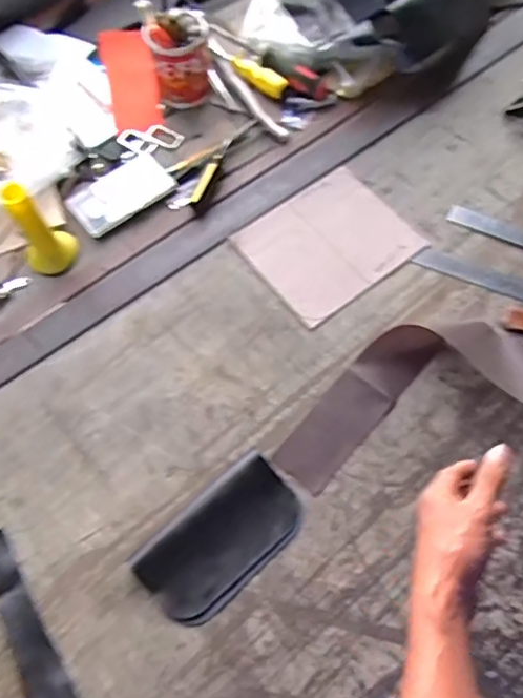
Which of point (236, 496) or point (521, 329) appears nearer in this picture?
point (236, 496)

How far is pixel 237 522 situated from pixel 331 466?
0.11 meters

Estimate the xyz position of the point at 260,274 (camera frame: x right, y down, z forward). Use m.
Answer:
(-0.001, -0.092, 0.752)

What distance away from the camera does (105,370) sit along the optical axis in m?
0.71

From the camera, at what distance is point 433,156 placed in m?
0.84

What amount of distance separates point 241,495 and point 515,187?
53.6 centimetres

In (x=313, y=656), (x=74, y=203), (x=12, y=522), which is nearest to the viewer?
(x=313, y=656)

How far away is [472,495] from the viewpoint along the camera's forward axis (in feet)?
1.54

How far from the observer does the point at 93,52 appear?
36.43 inches

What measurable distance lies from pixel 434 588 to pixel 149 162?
64.9cm

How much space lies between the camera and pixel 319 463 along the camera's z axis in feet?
2.13

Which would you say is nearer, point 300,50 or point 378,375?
point 378,375

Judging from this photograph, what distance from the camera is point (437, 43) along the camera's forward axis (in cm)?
89.8

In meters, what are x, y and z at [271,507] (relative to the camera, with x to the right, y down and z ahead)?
(0.010, 0.159, 0.620)

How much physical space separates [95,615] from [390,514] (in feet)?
0.99

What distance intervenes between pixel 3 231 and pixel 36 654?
498mm

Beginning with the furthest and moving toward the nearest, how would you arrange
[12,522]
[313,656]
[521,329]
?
[521,329] → [12,522] → [313,656]

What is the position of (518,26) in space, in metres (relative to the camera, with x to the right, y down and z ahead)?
(0.400, -0.501, 0.925)

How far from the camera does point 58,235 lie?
78.0 centimetres

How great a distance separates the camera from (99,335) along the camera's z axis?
729 mm

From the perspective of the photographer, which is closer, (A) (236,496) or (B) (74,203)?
(A) (236,496)

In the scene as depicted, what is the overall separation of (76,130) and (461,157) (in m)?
0.53

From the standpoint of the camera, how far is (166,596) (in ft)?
1.96
